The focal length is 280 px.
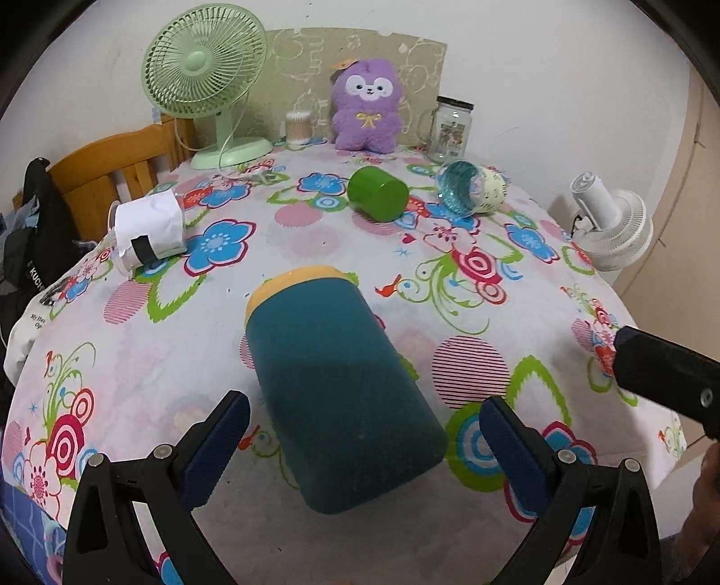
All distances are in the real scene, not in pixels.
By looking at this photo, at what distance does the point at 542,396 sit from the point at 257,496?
0.189m

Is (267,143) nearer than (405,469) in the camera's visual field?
No

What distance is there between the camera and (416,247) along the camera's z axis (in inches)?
10.11

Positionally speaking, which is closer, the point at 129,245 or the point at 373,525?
the point at 373,525

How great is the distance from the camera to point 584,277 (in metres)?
0.269

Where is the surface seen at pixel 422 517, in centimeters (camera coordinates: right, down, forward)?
(3.0, 10.2, 10.9)

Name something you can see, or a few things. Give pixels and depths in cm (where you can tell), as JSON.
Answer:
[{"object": "glass jar", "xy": [450, 128]}, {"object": "wooden chair", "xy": [113, 173]}, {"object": "green fan", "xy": [207, 77]}, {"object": "blue-lined patterned cup", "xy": [470, 187], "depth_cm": 31.0}, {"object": "purple plush toy", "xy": [367, 113], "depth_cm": 42.1}, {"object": "green cup", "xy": [378, 194], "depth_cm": 25.3}]

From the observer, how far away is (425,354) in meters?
0.177

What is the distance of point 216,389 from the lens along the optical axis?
0.146 m

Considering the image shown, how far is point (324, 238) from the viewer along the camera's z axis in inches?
10.08

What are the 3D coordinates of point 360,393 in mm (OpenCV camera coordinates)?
(-1, 28, 94)

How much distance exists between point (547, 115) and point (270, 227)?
2.510 feet

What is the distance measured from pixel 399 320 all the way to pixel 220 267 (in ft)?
0.522

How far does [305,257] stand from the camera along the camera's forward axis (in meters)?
0.234

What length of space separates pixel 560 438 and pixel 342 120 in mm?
573

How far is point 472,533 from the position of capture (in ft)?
0.332

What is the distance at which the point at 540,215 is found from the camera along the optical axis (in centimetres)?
37.8

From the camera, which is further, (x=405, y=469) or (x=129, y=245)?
(x=129, y=245)
